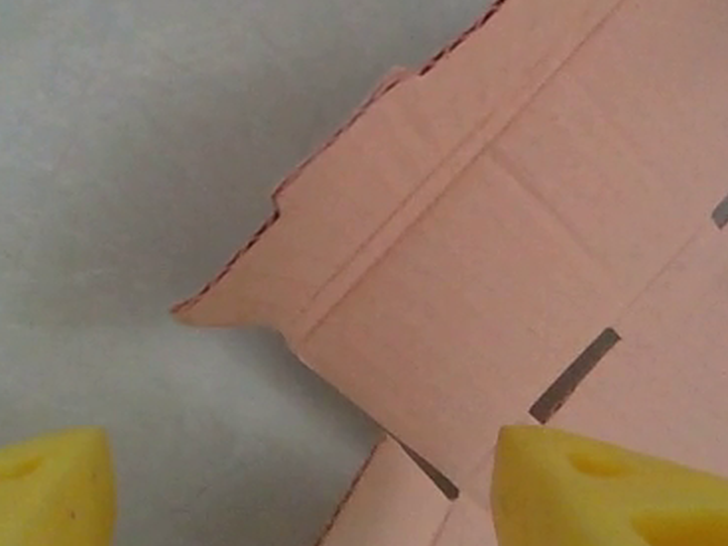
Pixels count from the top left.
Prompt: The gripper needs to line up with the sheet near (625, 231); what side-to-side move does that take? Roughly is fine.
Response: right by 53 mm

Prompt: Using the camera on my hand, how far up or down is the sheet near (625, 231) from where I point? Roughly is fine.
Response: up by 9 mm

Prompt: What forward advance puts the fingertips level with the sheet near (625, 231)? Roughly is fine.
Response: about 41 mm

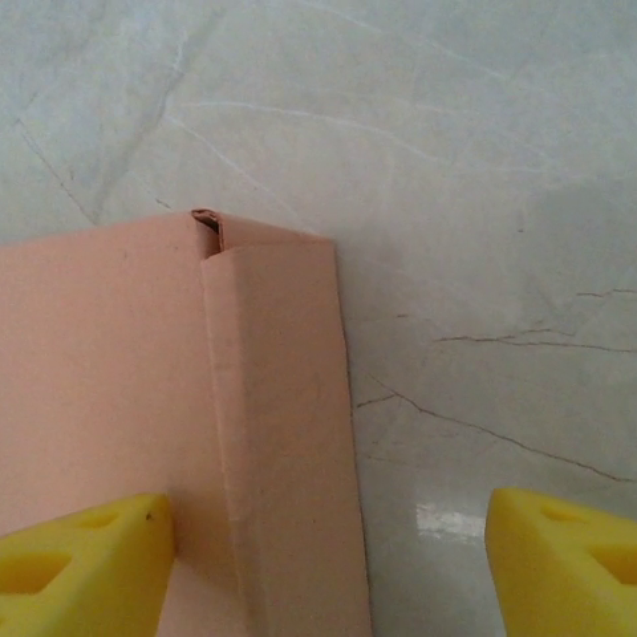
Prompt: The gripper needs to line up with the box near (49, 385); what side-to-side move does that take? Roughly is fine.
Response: left by 55 mm

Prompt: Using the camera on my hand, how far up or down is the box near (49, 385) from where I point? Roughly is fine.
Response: up by 15 mm

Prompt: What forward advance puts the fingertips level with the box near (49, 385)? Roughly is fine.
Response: about 18 mm

